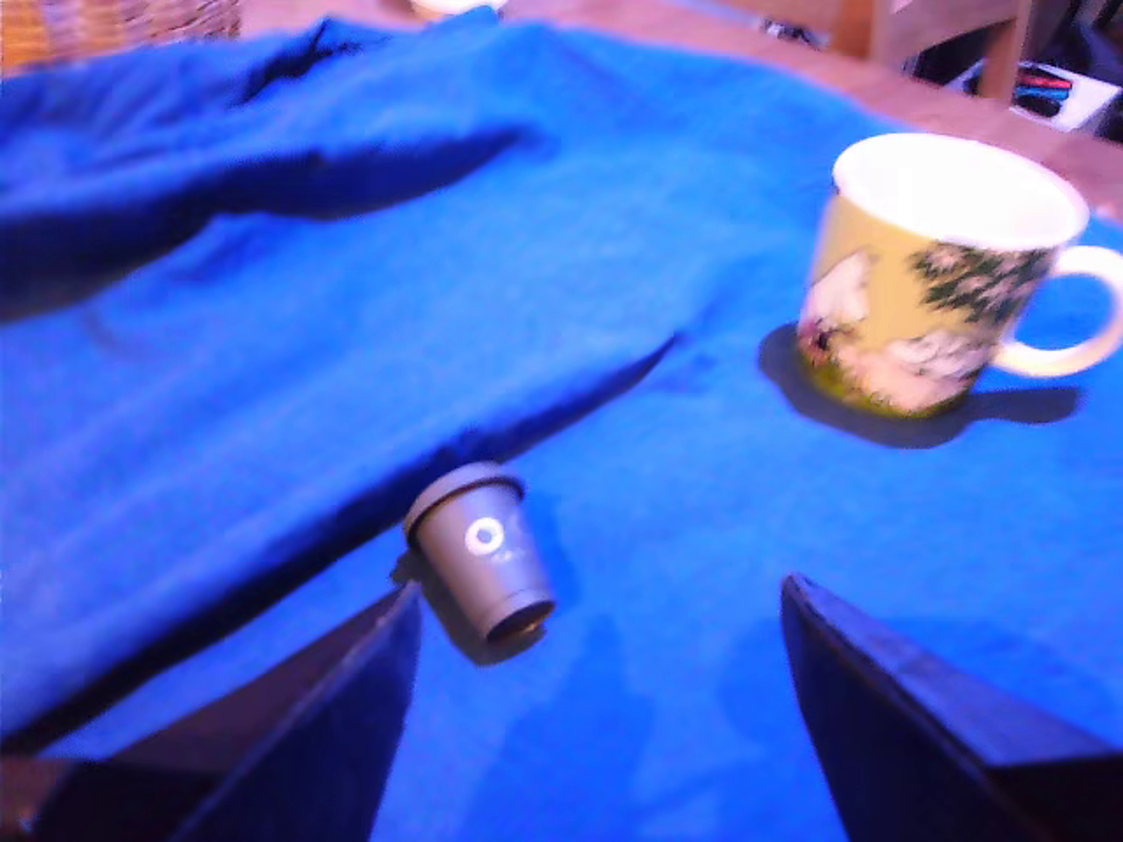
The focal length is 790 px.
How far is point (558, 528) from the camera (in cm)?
24.4
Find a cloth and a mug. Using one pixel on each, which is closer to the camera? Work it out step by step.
Cloth: at (325, 267), depth ≈ 34.0 cm
Mug: at (944, 232), depth ≈ 25.1 cm
Depths: 25.1 < 34.0
Closer: mug
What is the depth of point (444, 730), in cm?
19.3
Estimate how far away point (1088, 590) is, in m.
0.237
